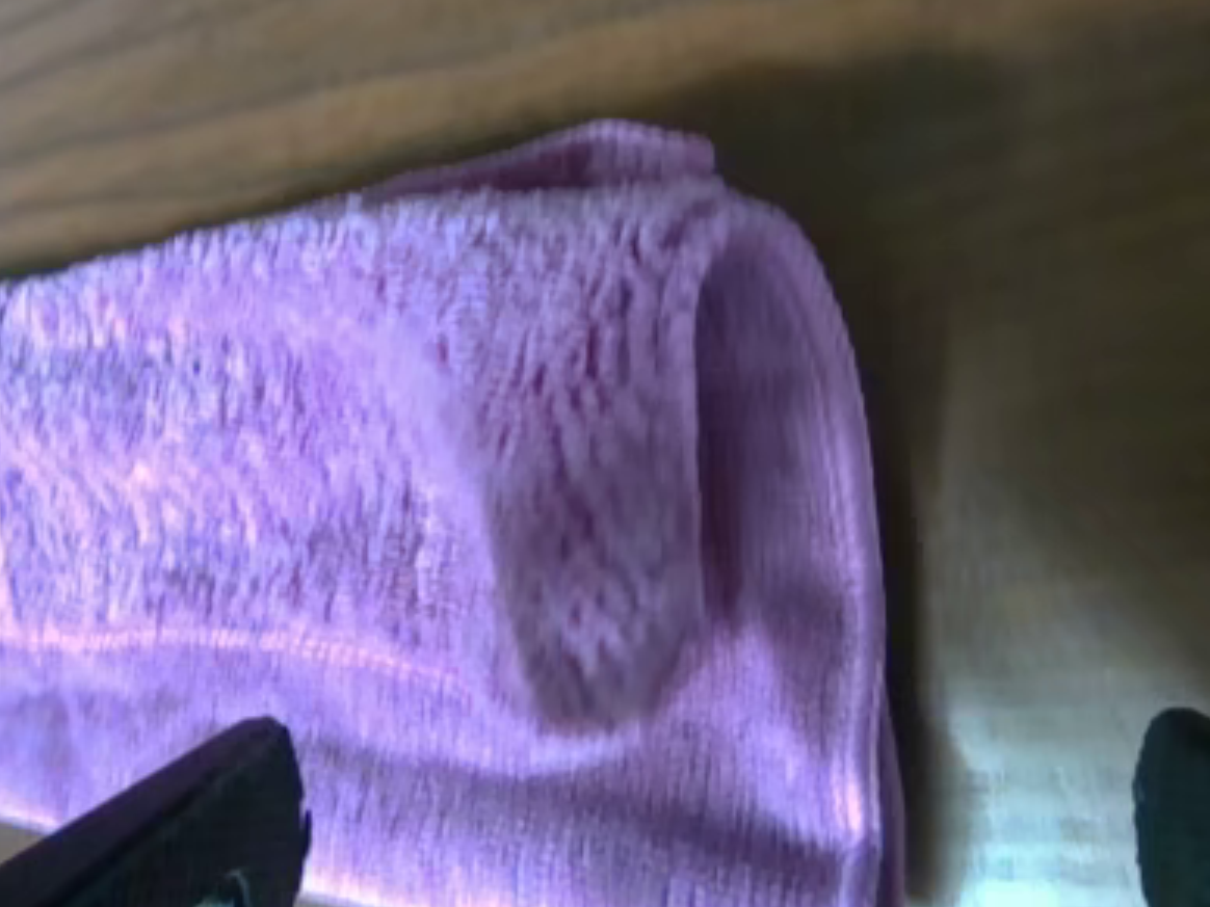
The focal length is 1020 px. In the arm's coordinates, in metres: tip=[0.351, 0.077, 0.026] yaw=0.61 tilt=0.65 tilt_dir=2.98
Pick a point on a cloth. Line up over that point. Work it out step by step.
Cloth: pixel (382, 465)
Going straight down, the gripper lands at: (812, 724)
Error right in the image: about -0.066 m
Error up in the image: about 0.029 m
Image right, in the arm's axes = (cos(yaw), sin(yaw)) = (cos(0.61), sin(0.61)) = (0.820, 0.573)
Image up, in the arm's axes = (-sin(yaw), cos(yaw)) = (-0.573, 0.820)
Move = error right * image right + error up * image up = -0.066 * (0.820, 0.573) + 0.029 * (-0.573, 0.820) = (-0.071, -0.014) m
Goal = tip + move = (0.351, 0.077) + (-0.071, -0.014) = (0.280, 0.063) m
Distance to move = sqrt((-0.071)^2 + (-0.014)^2) = 0.072 m
Lined up already (within 0.02 m)? 0.072 >= 0.02, so no
